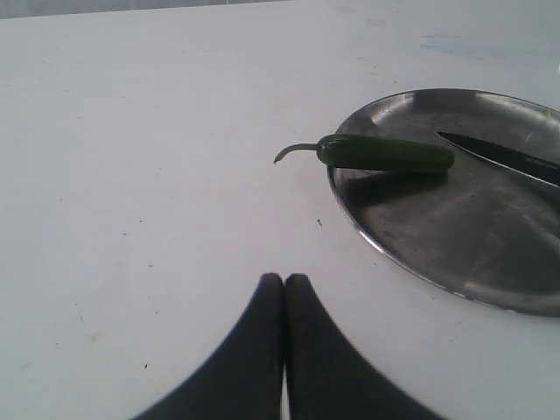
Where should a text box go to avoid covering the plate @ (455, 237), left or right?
left
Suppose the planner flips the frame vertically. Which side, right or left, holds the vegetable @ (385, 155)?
right
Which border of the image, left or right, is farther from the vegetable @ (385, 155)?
left
